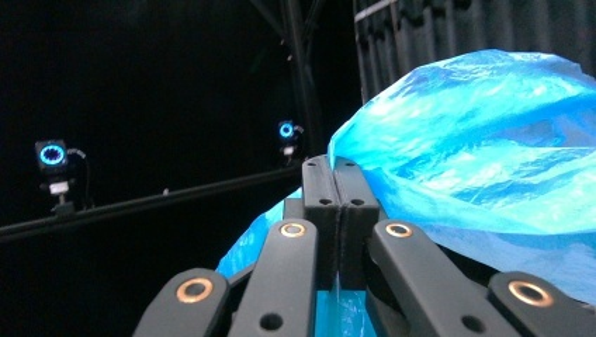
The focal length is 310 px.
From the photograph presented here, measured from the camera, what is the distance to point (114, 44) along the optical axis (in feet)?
3.341

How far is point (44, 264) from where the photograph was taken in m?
0.915

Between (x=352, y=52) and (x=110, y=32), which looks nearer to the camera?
(x=110, y=32)

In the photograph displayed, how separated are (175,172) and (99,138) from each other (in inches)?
10.58

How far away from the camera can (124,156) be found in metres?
1.051

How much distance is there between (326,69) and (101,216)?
3.566 ft

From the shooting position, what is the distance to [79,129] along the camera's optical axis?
3.188ft

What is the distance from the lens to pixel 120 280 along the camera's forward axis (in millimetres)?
1042

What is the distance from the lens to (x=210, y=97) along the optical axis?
3.981 ft

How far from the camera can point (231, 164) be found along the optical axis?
4.194 ft

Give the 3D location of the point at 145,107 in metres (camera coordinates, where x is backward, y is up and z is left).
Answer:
(-1.082, 0.217, 0.541)

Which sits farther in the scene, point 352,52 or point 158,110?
point 352,52

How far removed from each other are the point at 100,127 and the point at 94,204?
10.09 inches

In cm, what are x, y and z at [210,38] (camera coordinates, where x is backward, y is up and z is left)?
(-120.4, 51.3, 34.5)

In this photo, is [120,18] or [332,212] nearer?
[332,212]

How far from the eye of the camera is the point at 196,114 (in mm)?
1186

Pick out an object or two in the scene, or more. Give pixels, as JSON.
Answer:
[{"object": "bag", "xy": [480, 174]}]

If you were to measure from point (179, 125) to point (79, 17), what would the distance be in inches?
17.50
